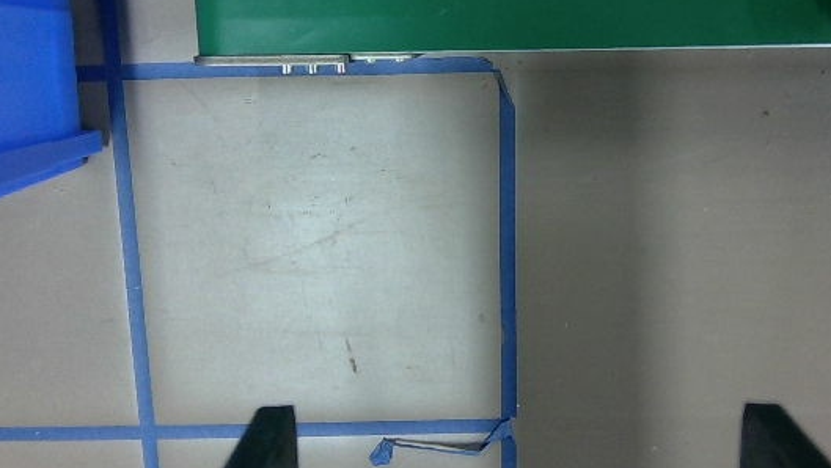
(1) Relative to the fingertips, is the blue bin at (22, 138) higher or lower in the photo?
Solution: The blue bin at (22, 138) is higher in the photo.
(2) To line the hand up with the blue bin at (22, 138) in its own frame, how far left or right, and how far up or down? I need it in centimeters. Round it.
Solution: Shift 25 centimeters to the left and 4 centimeters up.
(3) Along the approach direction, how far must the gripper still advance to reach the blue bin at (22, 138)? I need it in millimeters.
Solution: Around 230 millimeters forward.
